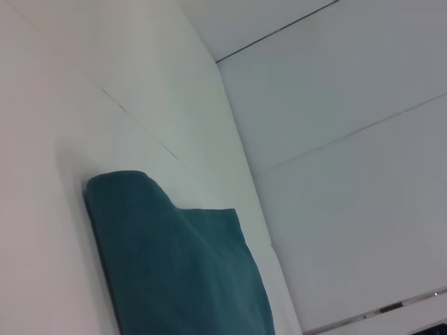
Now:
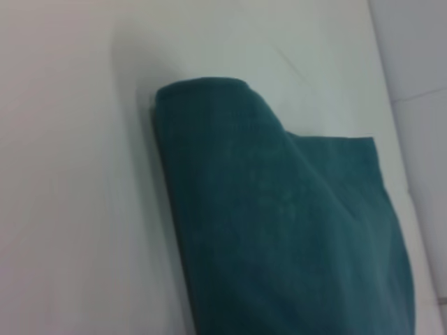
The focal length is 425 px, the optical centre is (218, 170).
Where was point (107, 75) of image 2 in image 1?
[55, 170]
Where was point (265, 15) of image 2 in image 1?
[150, 118]
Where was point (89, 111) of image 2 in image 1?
[47, 194]
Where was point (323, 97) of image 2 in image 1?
[197, 174]
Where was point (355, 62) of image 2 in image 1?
[220, 145]
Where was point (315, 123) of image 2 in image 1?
[193, 194]
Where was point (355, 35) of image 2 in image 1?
[219, 125]
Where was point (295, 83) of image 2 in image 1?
[175, 165]
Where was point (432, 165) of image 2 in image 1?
[287, 223]
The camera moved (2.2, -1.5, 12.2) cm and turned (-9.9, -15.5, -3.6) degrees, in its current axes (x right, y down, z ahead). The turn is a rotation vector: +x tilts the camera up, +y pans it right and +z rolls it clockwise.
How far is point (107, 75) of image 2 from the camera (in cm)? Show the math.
In image 1: (55, 170)
Lens distortion: small
With the camera's turn undone = (55, 170) rotated by (9.9, 15.5, 3.6) degrees = (178, 91)
Disparity in x = 178 - 107 = 71 px
Pixels from centre = 178 - 218 = -40 px
Depth = (focal length * move right - pixels from centre * move ahead) / disparity = (425 * 2.2 - (-40) * 12.2) / 71 = (935 - (-488)) / 71 = 1423 / 71 = 20.0 cm
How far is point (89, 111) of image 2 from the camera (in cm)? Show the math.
In image 1: (47, 194)
Lens distortion: small
With the camera's turn undone = (47, 194) rotated by (9.9, 15.5, 3.6) degrees = (171, 114)
Disparity in x = 171 - 89 = 82 px
Pixels from centre = 171 - 218 = -47 px
Depth = (focal length * move right - pixels from centre * move ahead) / disparity = (425 * 2.2 - (-47) * 12.2) / 82 = (935 - (-573.4)) / 82 = 1508.4 / 82 = 18.4 cm
